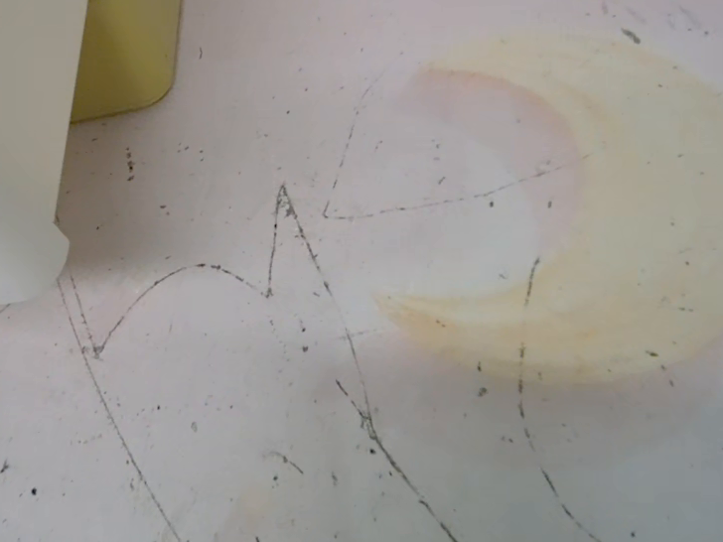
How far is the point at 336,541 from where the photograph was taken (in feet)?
0.698

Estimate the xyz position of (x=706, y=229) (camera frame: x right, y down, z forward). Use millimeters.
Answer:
(113, -14, 248)

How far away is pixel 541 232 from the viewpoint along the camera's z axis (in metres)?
0.255

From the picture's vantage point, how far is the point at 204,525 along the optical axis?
0.219m

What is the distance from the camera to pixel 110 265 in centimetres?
27.2

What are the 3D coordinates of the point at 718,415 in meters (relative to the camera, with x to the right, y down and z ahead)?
(0.101, 0.038, 0.219)

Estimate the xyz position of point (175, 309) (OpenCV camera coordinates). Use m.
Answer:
(-0.075, 0.014, 0.258)

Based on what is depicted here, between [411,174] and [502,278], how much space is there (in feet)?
0.182

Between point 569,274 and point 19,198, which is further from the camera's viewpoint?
point 569,274

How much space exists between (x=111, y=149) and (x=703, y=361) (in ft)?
0.816

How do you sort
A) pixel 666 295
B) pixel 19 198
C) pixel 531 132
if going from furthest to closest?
pixel 531 132 > pixel 666 295 > pixel 19 198

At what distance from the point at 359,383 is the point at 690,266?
0.115 m

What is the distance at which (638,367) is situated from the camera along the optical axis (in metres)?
0.229

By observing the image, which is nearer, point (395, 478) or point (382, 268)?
point (395, 478)

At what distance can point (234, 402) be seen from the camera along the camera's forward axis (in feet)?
0.780

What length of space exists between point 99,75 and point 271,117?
3.22 inches

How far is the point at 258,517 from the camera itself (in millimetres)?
218

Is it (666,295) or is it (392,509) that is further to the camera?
(666,295)

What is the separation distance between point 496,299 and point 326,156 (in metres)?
0.091

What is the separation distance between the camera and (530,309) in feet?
0.794

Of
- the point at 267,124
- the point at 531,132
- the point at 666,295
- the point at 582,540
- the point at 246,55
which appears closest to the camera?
the point at 582,540

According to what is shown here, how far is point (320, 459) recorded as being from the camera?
22.5 centimetres

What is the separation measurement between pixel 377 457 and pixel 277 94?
163mm
